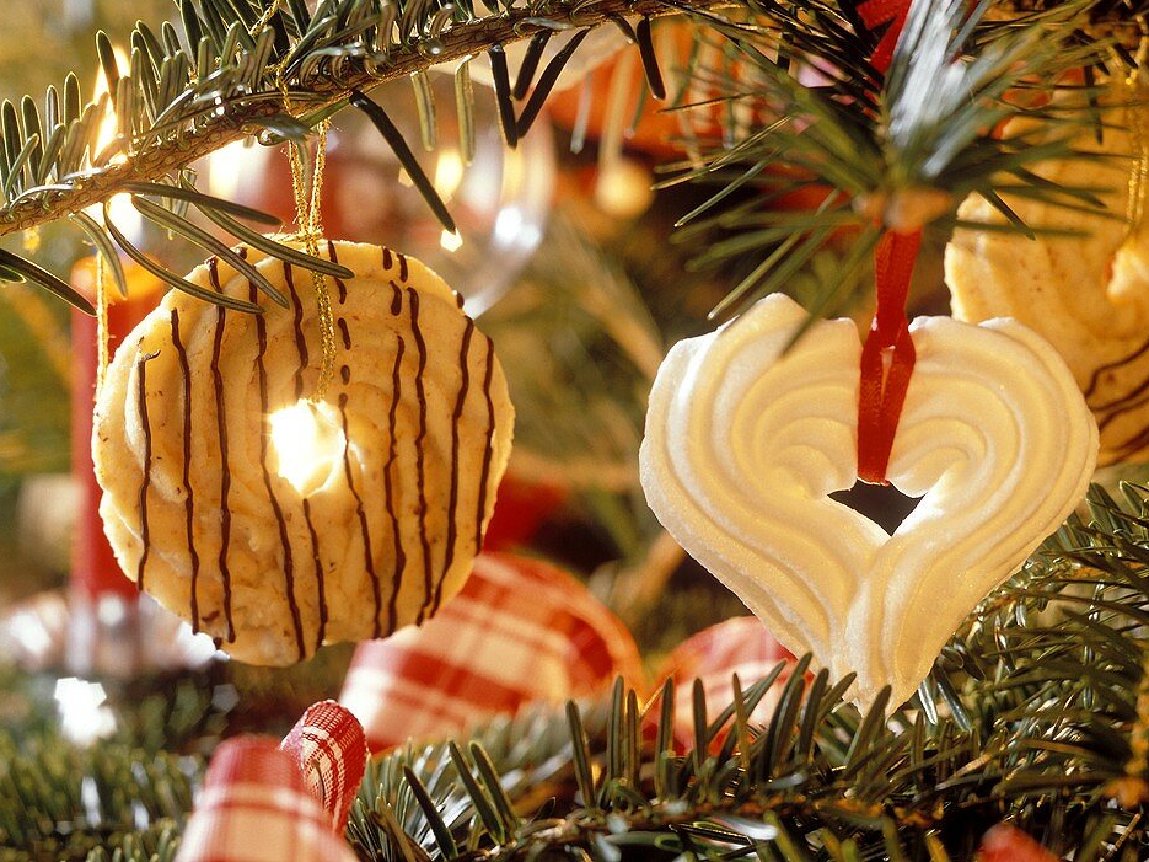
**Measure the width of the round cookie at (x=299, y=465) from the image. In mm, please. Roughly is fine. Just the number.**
59

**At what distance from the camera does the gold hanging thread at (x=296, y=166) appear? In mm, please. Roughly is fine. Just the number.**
272

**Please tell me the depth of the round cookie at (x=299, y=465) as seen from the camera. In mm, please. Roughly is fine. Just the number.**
290

